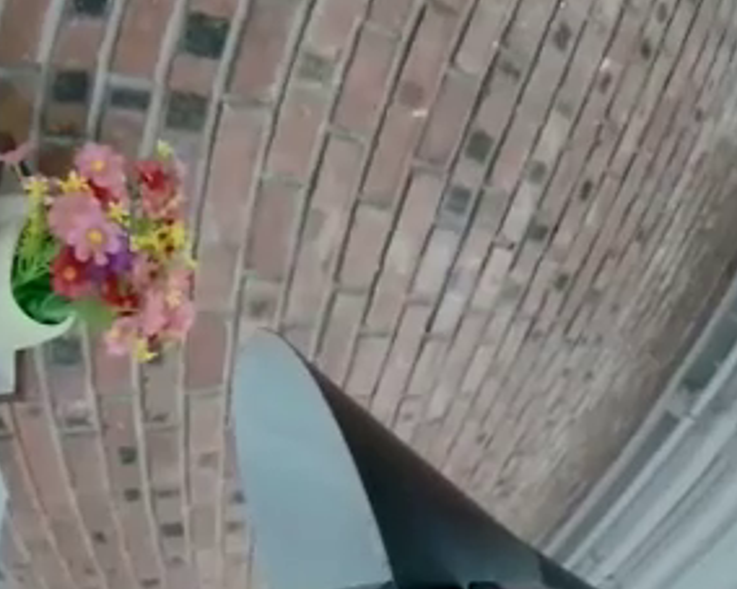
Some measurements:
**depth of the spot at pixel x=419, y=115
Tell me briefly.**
Seen from the camera, the spot at pixel x=419, y=115 lies at a depth of 471 mm.

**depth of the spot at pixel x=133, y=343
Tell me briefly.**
Seen from the camera, the spot at pixel x=133, y=343 lies at a depth of 274 mm.

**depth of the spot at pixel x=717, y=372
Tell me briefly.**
Seen from the camera, the spot at pixel x=717, y=372 lies at a depth of 982 mm.

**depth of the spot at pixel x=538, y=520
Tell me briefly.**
Seen from the camera, the spot at pixel x=538, y=520 lies at a depth of 1218 mm.

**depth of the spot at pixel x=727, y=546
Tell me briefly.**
Seen from the camera, the spot at pixel x=727, y=546 lies at a depth of 981 mm.

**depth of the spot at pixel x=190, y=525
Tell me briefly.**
Seen from the camera, the spot at pixel x=190, y=525 lies at a depth of 588 mm.

